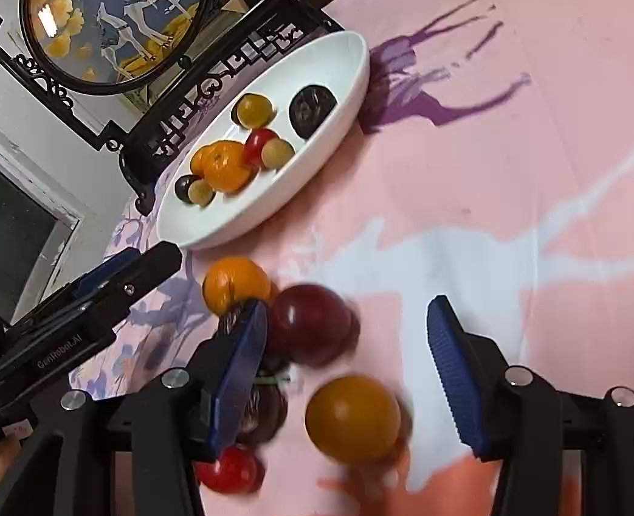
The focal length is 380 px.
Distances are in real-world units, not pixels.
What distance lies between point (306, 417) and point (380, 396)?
2.8cm

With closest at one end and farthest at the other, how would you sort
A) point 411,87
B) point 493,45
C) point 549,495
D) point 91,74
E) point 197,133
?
point 549,495 → point 493,45 → point 411,87 → point 91,74 → point 197,133

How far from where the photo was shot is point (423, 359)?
144 millimetres

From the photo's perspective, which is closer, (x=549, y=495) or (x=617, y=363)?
(x=549, y=495)

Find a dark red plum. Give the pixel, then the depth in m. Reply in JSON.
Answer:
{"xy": [308, 321], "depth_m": 0.160}

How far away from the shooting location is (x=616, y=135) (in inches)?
4.74

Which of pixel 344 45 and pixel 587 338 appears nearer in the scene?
pixel 587 338

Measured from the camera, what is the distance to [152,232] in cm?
45.8

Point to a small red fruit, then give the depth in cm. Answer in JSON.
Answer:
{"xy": [230, 469], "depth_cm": 15.3}

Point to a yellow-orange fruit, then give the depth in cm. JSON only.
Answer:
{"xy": [352, 418], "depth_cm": 12.2}

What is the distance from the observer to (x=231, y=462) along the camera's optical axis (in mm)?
156

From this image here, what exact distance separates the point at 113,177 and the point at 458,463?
1543 mm

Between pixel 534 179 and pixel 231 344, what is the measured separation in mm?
141

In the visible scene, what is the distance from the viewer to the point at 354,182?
0.231m

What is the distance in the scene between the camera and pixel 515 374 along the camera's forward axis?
76 mm

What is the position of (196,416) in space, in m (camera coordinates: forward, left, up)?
(0.077, 0.028, -0.036)

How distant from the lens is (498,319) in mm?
130

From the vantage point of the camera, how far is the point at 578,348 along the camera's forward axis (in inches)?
4.06

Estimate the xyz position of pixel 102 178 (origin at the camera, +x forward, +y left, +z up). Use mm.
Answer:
(1291, 861, 285)
